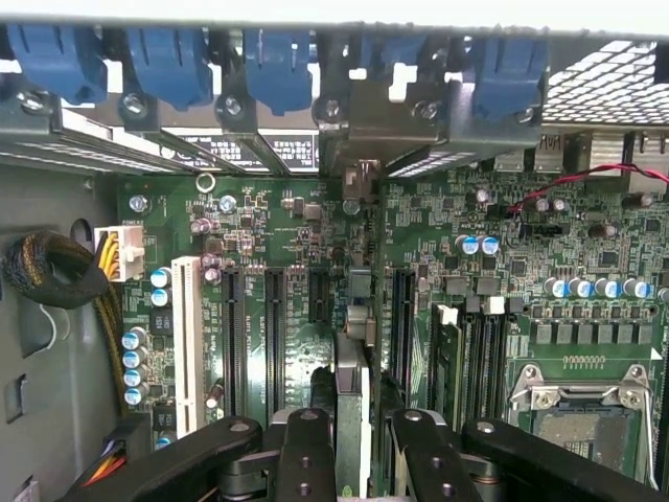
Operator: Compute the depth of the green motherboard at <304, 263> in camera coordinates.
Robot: approximately 19.9 centimeters
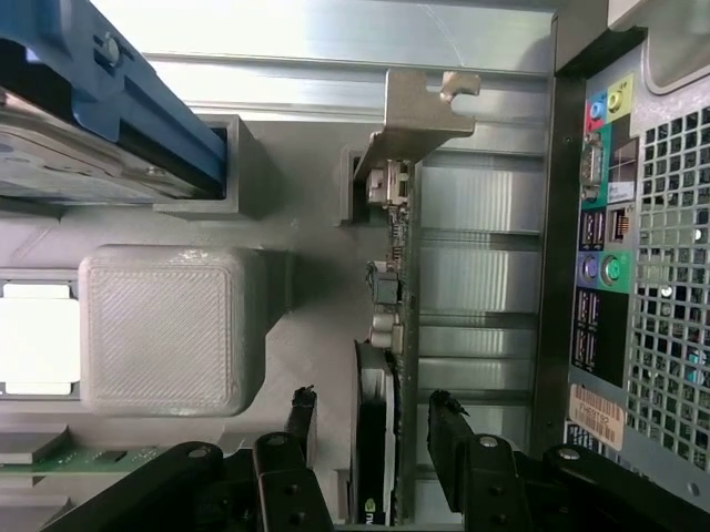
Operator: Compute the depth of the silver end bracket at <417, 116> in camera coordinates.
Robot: approximately 9.0 centimeters
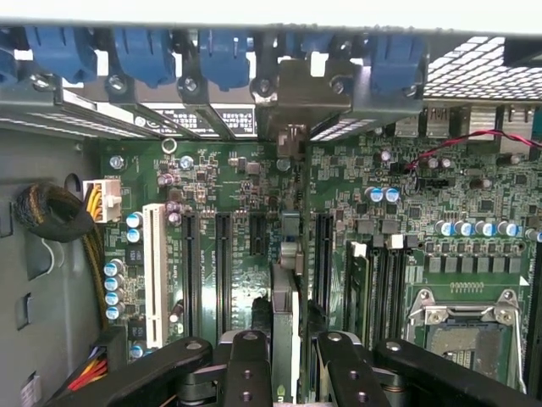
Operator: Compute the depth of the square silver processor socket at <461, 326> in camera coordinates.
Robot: approximately 21.6 centimeters
